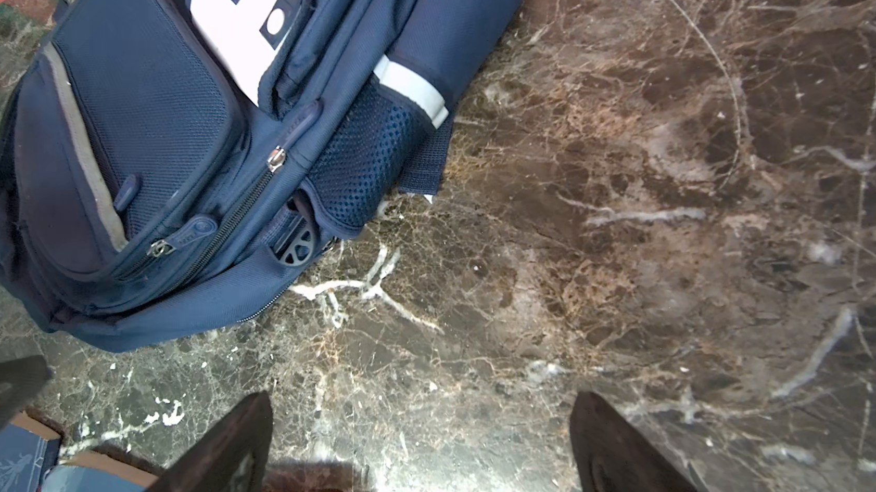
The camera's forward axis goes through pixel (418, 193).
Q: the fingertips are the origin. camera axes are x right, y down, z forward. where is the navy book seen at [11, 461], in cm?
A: (-33.1, 14.0, 18.9)
